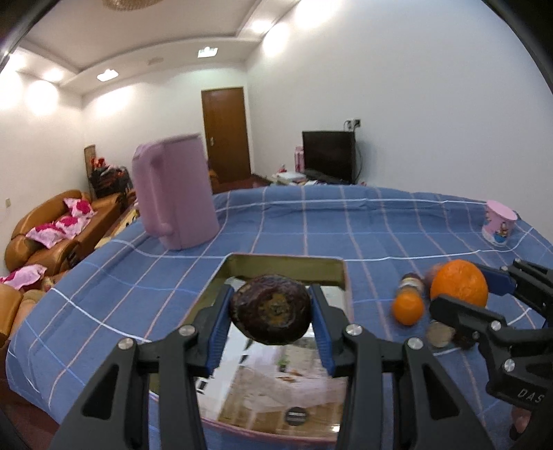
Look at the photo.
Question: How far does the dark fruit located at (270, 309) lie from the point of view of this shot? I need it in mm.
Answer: About 98 mm

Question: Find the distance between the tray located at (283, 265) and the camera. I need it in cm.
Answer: About 26.6 cm

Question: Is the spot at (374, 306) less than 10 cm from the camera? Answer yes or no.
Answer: No

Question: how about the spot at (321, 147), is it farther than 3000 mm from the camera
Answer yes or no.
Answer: No

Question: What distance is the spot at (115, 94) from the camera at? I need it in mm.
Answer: About 2629 mm

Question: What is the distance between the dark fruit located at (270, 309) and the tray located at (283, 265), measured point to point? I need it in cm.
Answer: About 16.9 cm

